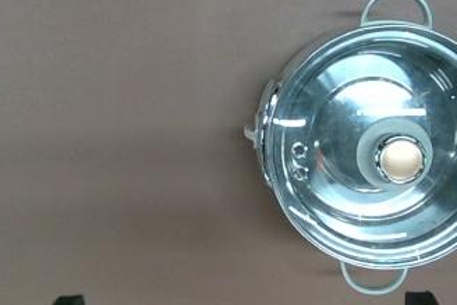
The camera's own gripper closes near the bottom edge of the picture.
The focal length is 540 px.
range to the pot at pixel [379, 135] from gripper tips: 34 cm
